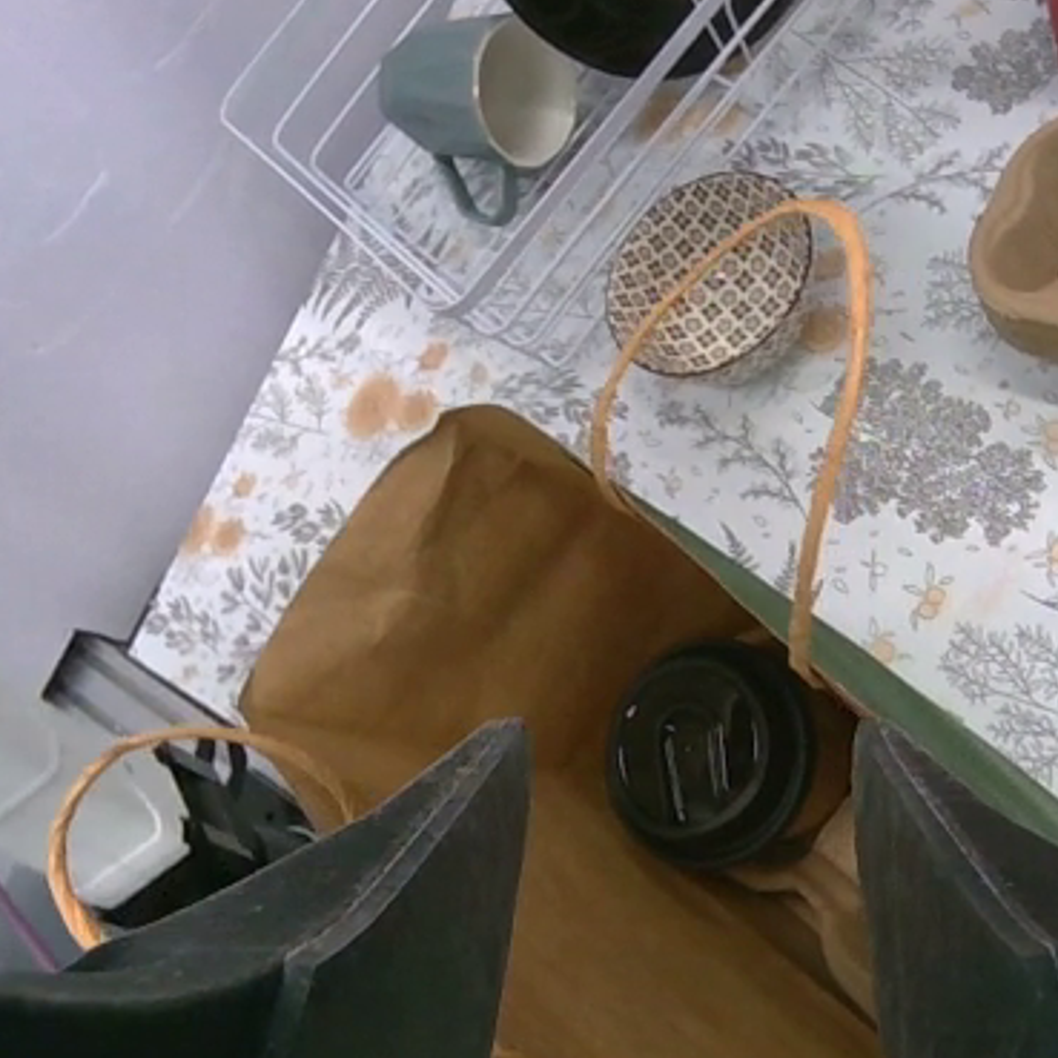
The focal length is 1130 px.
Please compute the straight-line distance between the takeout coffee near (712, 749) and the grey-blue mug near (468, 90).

Straight line: 0.431 metres.

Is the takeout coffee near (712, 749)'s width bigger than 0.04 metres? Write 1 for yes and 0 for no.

1

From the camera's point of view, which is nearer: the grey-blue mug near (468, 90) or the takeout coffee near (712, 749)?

I'd say the takeout coffee.

